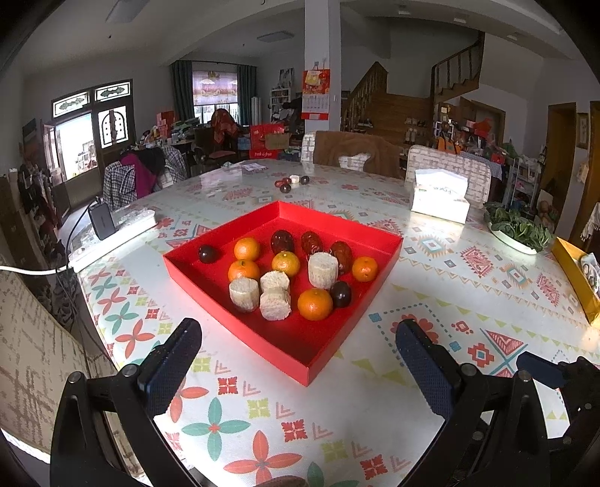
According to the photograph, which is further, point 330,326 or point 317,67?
point 317,67

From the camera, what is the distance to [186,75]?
3.629 meters

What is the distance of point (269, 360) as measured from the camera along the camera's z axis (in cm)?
18.0

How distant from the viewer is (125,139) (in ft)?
11.010

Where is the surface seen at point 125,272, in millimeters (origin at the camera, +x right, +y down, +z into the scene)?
(-269, 31, 283)

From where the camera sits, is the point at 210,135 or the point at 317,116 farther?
the point at 210,135

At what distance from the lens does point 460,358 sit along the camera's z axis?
6.69 inches

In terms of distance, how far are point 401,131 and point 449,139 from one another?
117.8 centimetres

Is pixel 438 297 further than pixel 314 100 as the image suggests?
No

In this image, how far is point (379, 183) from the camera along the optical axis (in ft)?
2.126

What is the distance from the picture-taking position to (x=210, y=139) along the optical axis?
3.065 metres

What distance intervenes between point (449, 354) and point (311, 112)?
9.295ft

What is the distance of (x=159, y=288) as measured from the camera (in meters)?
0.260

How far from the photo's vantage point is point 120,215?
1.576ft

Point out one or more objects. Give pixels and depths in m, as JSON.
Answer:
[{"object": "red tray", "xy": [318, 359], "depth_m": 0.155}, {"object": "mandarins", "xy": [314, 304], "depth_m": 0.209}]

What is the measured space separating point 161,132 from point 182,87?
1.661 meters

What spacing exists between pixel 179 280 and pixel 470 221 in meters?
0.602

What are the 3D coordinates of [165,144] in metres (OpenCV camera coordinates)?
(-2.295, -1.855, 3.156)
